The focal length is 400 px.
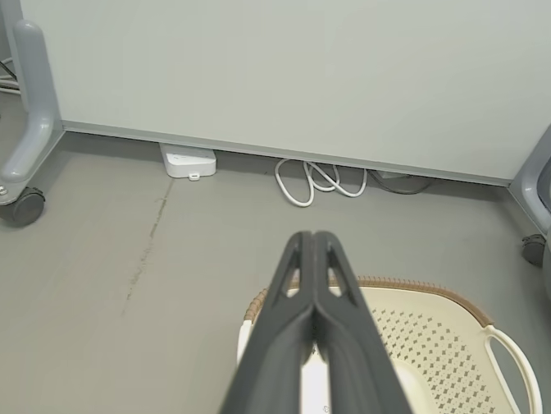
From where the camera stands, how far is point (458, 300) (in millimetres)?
461

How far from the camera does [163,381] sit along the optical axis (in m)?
0.504

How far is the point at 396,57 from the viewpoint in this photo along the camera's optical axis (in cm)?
65.5

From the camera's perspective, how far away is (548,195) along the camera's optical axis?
2.703 feet

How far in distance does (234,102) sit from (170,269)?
0.301 meters

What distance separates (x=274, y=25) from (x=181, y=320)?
45.9cm

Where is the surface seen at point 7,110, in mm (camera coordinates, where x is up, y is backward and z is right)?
(196, -874, -544)

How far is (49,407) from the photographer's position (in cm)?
46.9

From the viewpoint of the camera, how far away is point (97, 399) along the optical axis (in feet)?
1.579

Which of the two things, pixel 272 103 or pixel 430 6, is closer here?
pixel 430 6

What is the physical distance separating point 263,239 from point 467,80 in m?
0.457

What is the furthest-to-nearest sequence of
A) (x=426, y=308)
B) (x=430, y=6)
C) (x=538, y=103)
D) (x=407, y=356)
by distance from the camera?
1. (x=538, y=103)
2. (x=430, y=6)
3. (x=407, y=356)
4. (x=426, y=308)

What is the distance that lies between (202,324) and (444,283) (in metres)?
0.419

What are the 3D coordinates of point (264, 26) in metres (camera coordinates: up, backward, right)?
(0.277, -0.627, -0.016)

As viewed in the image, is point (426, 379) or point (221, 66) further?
point (221, 66)

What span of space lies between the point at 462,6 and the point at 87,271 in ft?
2.276

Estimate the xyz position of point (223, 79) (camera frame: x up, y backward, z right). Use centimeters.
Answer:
(21.2, -68.4, -8.5)

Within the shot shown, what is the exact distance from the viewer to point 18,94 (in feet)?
3.006

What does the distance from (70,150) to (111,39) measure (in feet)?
0.855

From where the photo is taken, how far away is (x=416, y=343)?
518mm

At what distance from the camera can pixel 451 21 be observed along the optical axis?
613mm

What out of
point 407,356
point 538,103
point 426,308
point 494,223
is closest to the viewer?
point 426,308

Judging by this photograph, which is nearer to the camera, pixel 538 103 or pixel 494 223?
pixel 538 103
